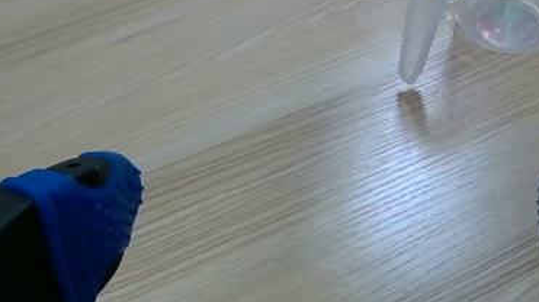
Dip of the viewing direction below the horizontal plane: 53 degrees
